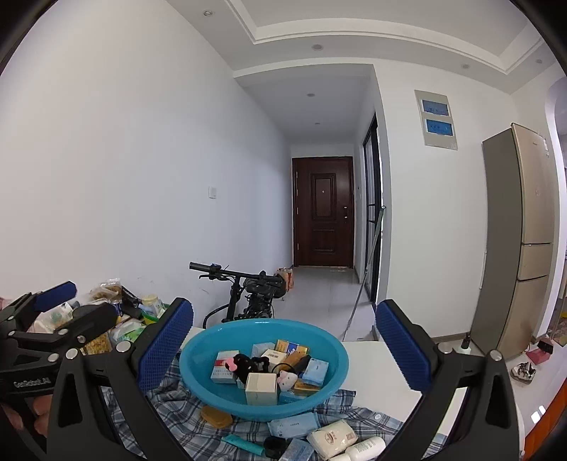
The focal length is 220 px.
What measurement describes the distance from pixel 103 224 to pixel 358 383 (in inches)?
39.06

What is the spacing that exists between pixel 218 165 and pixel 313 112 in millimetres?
1788

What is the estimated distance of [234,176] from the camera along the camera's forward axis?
5.957 feet

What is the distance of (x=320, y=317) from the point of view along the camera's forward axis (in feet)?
7.31

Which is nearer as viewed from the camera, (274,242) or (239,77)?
(239,77)

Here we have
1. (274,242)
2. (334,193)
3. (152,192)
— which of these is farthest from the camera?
(334,193)

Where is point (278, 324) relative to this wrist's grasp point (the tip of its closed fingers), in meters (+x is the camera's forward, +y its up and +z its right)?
(0.428, -0.198, -0.012)

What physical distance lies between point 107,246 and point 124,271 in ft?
0.47

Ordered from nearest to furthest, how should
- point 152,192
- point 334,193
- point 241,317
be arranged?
point 152,192 < point 241,317 < point 334,193

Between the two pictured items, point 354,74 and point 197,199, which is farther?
point 354,74

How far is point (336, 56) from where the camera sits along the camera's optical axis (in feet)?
4.39

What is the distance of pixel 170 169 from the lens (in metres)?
1.03

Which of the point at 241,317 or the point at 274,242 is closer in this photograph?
the point at 241,317

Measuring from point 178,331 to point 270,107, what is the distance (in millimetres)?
2872

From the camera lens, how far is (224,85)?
1465mm

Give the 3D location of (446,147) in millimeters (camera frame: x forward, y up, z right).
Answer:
(1234, 696, 1277)

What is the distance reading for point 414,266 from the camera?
1.43 meters

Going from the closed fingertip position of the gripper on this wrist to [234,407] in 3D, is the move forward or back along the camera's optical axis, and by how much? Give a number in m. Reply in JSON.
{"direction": "forward", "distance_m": 0.115}

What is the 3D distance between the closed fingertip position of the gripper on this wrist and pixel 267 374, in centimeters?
35.0

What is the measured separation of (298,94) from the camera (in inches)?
81.83

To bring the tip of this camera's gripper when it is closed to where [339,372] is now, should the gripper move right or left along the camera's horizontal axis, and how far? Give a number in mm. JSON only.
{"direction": "right", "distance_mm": 102}

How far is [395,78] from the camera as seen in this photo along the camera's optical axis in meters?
1.25

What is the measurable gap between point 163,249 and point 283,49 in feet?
5.67

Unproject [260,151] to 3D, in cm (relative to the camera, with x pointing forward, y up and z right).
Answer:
(243.5, 100.6, -25.5)

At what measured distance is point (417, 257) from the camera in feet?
4.64

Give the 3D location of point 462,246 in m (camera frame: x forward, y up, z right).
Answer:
(1.293, -0.072, 1.427)

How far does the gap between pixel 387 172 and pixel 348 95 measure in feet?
4.08
